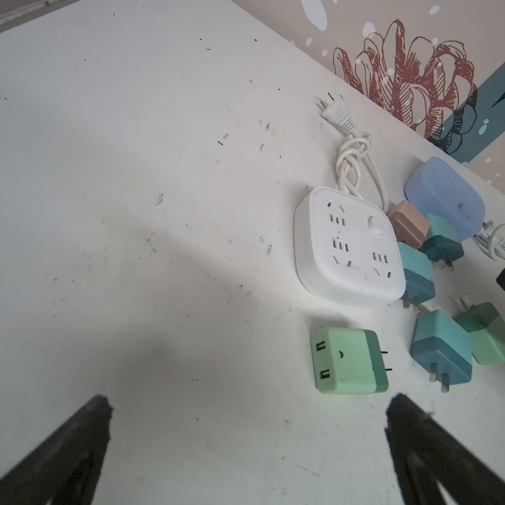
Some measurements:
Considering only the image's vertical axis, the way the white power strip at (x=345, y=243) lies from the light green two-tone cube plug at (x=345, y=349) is up.
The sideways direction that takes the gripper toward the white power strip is right.
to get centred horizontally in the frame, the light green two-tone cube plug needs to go left.
